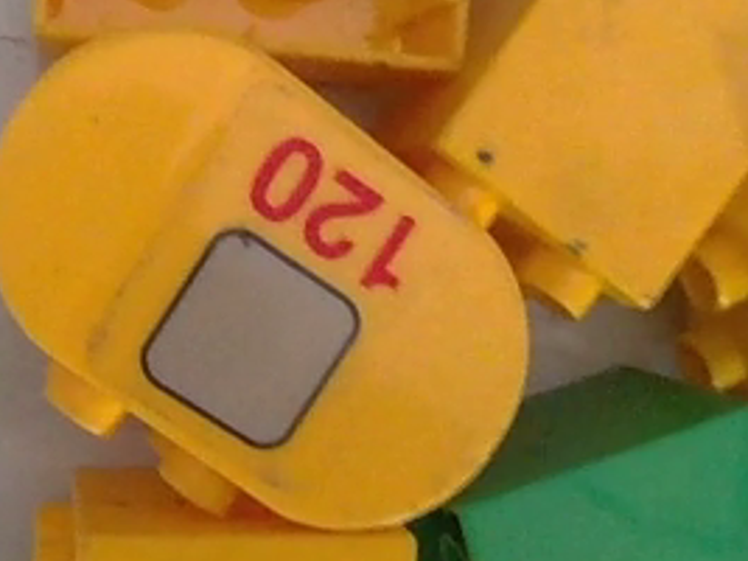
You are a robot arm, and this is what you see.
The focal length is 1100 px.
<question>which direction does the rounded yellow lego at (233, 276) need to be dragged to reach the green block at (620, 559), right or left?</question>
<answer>right</answer>
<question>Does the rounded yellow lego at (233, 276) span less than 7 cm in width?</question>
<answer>Yes</answer>
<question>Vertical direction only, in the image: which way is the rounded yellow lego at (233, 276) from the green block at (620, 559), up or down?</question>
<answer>up</answer>
